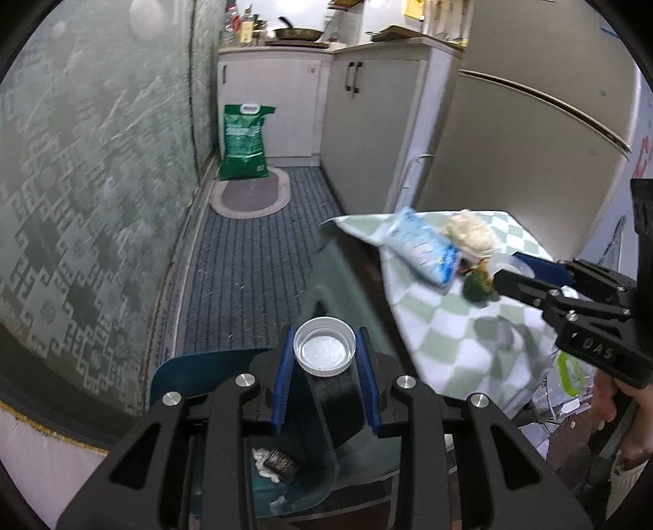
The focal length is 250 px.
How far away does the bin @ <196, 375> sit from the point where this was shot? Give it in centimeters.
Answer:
31.6cm
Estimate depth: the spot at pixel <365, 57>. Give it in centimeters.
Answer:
62.9cm
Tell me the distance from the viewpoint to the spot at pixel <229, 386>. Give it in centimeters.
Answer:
7.3cm
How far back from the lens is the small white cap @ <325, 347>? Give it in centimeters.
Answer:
11.5cm
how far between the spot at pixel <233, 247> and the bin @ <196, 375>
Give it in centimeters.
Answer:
60.8cm
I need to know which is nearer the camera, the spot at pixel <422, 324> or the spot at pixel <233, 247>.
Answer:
the spot at pixel <422, 324>
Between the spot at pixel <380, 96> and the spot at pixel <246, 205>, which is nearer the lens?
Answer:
the spot at pixel <380, 96>
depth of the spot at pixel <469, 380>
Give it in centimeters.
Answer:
13.5cm
